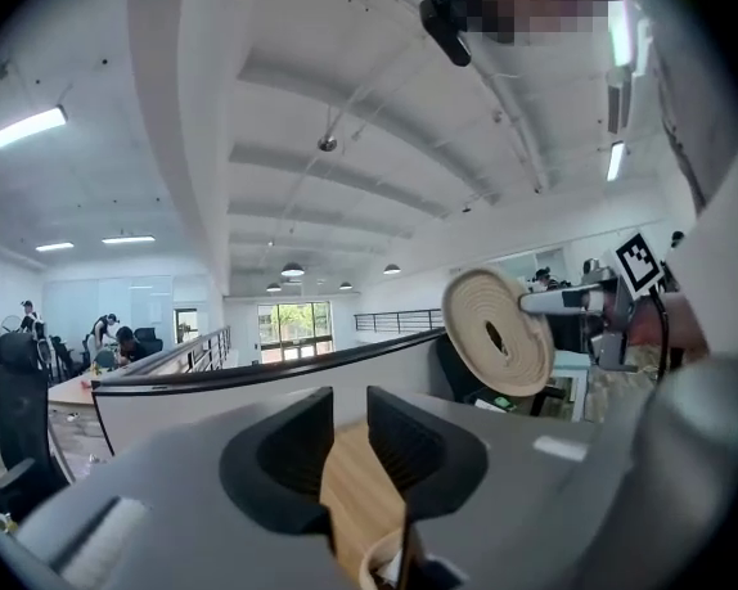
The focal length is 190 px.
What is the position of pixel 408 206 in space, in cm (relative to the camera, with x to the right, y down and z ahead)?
(99.8, -220.9, 456.8)

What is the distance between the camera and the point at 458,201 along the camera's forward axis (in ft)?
15.67

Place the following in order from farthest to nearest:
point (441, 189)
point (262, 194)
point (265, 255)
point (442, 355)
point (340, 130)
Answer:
point (265, 255) > point (441, 189) > point (262, 194) > point (340, 130) > point (442, 355)

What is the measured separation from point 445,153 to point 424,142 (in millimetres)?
572

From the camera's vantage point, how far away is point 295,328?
585.6 cm

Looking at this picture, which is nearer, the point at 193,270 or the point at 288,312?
the point at 193,270

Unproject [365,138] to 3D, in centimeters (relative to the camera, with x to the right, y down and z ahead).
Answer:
(-0.9, -248.0, 257.3)

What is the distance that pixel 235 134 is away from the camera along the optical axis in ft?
6.23

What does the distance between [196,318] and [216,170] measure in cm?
372.2

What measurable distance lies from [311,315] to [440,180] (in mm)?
5273

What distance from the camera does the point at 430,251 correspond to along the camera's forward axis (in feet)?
19.84

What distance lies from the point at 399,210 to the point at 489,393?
492.3 cm

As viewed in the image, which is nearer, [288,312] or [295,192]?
[295,192]

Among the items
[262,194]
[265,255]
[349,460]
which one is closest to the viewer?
[349,460]

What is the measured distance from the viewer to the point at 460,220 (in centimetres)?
532.4

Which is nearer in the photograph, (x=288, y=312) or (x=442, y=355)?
(x=442, y=355)

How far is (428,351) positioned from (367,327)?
5619 mm

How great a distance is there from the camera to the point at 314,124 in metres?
2.11

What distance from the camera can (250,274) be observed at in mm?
5814

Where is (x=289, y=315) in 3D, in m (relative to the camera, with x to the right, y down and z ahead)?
(-2.528, 0.665, 5.871)

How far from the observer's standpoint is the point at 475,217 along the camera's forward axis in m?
5.06

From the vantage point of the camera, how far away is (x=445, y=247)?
18.778 feet

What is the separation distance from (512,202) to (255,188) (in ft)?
20.38
